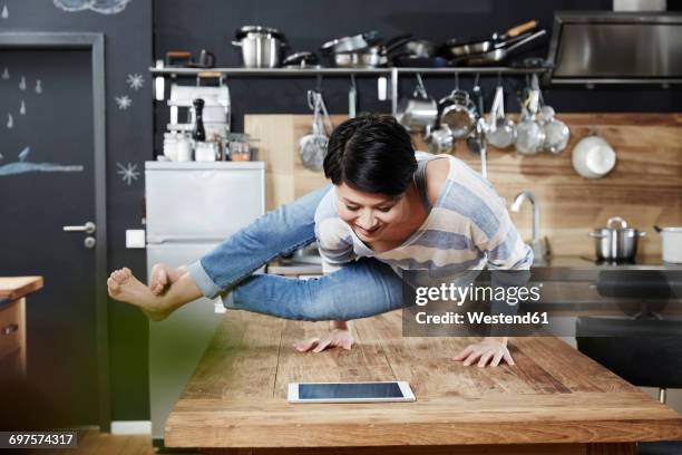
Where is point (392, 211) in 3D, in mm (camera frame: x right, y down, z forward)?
(103, -32, 1470)

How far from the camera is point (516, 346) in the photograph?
186 centimetres

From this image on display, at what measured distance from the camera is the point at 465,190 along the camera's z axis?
1.62 meters

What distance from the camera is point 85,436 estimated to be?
384cm

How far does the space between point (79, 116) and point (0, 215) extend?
67cm

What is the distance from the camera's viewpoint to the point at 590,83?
12.8 ft

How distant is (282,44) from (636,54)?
1.81 m

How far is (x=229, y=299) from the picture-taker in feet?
6.28

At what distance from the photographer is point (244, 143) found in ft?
12.0

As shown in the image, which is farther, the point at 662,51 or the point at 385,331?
the point at 662,51

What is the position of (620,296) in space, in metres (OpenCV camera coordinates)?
(1.39, 0.34, 3.69)

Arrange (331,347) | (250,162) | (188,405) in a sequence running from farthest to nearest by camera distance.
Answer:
(250,162) > (331,347) > (188,405)

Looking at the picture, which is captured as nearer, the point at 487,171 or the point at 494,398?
the point at 494,398

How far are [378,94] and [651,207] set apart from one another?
1.61 meters

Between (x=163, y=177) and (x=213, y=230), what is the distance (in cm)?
34

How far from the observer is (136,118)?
150 inches

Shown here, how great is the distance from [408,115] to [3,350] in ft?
7.05

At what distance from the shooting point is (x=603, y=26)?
371cm

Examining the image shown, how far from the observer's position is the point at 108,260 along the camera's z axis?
383 centimetres

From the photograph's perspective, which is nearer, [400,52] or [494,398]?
[494,398]

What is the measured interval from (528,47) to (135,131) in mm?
2119

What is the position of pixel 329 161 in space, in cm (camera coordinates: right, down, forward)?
(-2, -13, 146)

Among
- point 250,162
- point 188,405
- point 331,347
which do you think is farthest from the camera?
point 250,162
